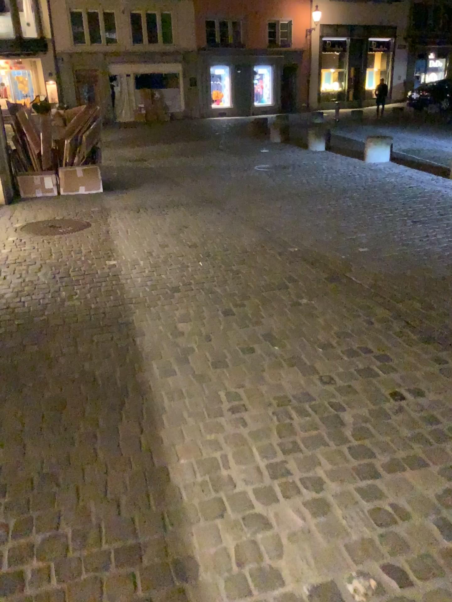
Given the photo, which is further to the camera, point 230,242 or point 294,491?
point 230,242

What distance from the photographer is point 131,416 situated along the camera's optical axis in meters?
2.23

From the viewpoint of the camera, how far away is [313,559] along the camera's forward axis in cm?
153

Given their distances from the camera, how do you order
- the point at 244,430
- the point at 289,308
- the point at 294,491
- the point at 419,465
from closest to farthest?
the point at 294,491
the point at 419,465
the point at 244,430
the point at 289,308

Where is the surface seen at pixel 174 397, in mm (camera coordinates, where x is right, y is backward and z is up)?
(-242, -2377, -491)

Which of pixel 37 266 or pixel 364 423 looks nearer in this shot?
pixel 364 423

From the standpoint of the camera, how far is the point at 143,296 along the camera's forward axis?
11.6ft

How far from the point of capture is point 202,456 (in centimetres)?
198

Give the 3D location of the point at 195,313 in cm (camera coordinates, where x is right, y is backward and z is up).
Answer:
(-19, -328, -12)

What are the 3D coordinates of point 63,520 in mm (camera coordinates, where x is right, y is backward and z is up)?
(-546, -1688, -763)

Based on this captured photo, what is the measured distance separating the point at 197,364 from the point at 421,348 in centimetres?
125

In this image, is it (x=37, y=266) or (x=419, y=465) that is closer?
(x=419, y=465)

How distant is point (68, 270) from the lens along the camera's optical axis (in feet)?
13.4

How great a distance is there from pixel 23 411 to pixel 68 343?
0.66 m

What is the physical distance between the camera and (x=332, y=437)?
2072 millimetres

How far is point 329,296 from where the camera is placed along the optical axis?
11.5 ft

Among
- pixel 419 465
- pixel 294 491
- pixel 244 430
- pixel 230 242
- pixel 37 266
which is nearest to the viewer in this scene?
pixel 294 491

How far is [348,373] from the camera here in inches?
100

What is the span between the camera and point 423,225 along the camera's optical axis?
4953 mm

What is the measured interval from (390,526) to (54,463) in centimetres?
125

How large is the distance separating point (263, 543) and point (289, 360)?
1208mm

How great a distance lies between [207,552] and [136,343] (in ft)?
4.93

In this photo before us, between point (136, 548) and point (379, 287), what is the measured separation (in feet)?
8.69
